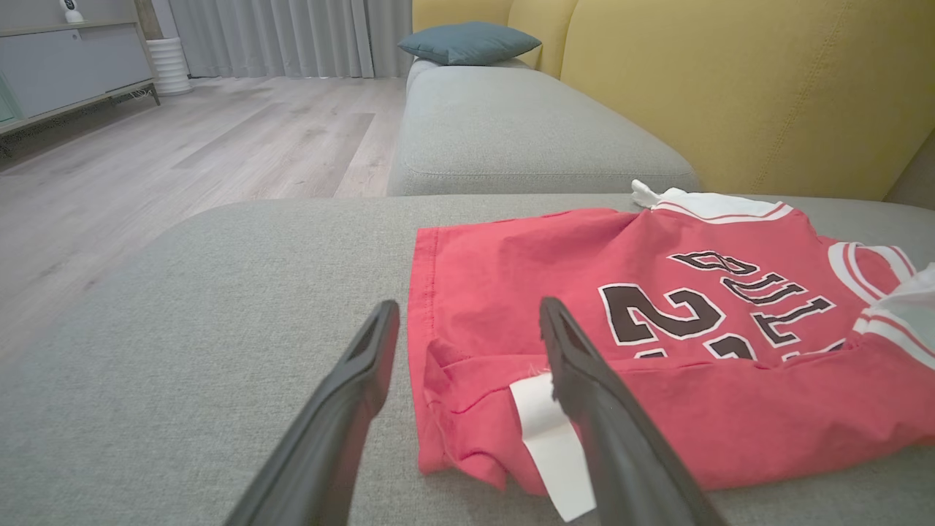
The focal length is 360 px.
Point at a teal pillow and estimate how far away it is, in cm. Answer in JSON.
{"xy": [472, 42], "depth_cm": 145.1}
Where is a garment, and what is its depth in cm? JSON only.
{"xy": [725, 304], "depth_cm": 23.2}
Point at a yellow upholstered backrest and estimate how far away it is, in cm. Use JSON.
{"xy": [780, 86], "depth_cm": 51.8}
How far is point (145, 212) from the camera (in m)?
1.121
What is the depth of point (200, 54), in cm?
302.7
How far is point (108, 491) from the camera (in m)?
0.155
